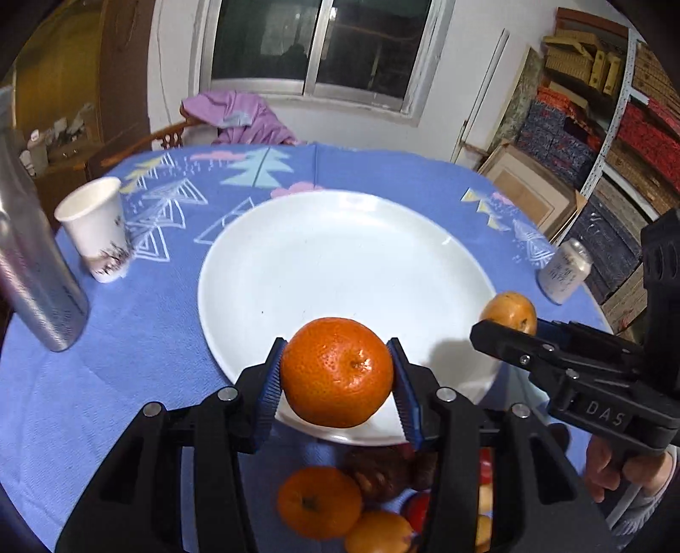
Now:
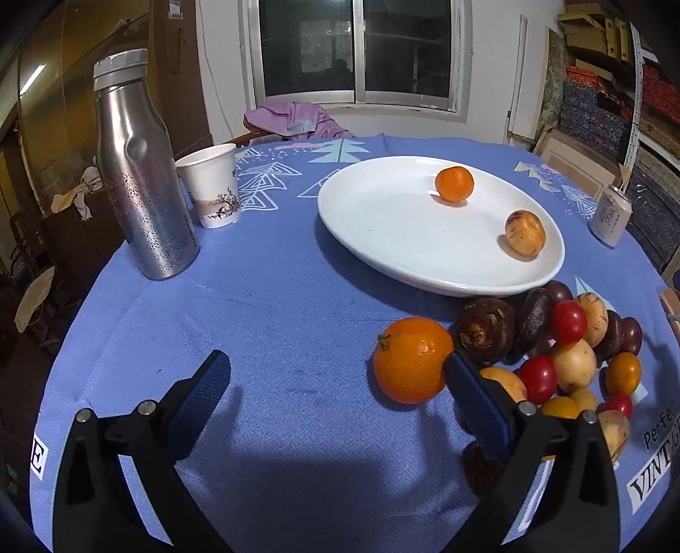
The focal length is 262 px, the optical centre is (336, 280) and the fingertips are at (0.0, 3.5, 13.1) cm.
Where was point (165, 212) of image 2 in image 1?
[42, 286]
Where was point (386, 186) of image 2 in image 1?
[298, 234]
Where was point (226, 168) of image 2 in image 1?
[108, 219]
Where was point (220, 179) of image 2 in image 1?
[102, 233]
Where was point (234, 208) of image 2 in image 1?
[122, 260]
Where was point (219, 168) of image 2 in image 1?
[100, 220]
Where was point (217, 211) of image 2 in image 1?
[103, 267]
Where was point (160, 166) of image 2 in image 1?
[29, 241]
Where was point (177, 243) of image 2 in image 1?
[61, 318]
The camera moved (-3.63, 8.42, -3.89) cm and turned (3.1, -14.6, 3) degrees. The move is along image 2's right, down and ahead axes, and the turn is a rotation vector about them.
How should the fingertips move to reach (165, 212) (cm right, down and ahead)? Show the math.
Same point in image 1: (42, 286)
Lens distortion: too large to triangulate
Depth by eye ≈ 18.7 cm
Right of the camera ≈ -14.9 cm
Down from the camera ≈ -6.0 cm
From the fingertips = (right, down, depth) − fingertips = (-14.9, -6.0, 18.7) − (0.0, 3.5, 13.1) = (-14.9, -9.5, 5.6) cm
Between the fingers? no
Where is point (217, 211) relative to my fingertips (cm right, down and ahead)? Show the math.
Same point in image 1: (103, 267)
Lens distortion: too large to triangulate
Depth by eye ≈ 26.0 cm
Right of the camera ≈ -13.1 cm
Down from the camera ≈ -7.6 cm
From the fingertips = (right, down, depth) − fingertips = (-13.1, -7.6, 26.0) − (0.0, 3.5, 13.1) = (-13.1, -11.1, 12.9) cm
Between the fingers? no
